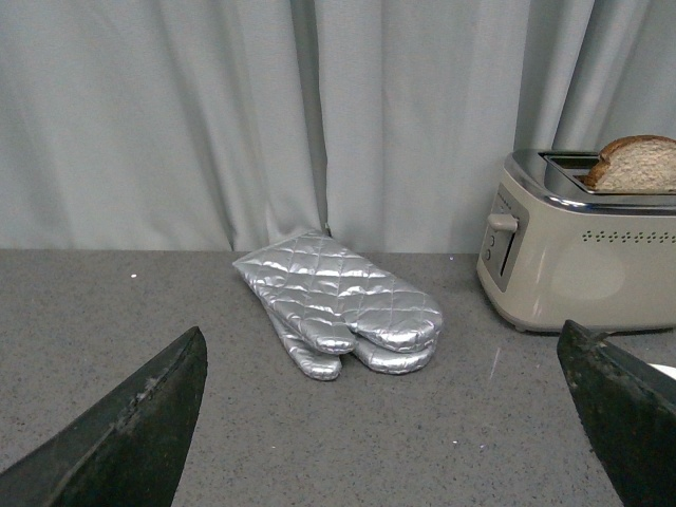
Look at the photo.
Question: Is the toaster at (574, 252) still farther away than 50 centimetres along the line the tool tip is pointing?
[1] Yes
[2] No
Answer: [2]

Question: You're trying to reach the toaster at (574, 252). Move left or right?
[1] right
[2] left
Answer: [1]

